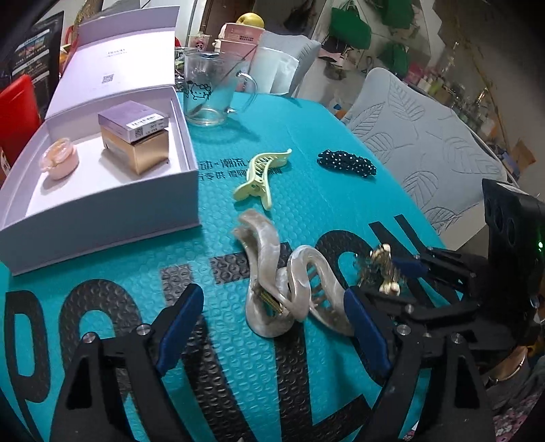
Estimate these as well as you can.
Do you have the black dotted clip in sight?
Yes
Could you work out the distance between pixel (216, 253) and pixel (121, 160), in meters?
0.155
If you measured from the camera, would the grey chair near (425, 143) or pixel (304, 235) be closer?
pixel (304, 235)
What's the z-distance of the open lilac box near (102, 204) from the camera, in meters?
0.102
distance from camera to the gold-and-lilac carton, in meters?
0.153
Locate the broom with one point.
Can't see any broom
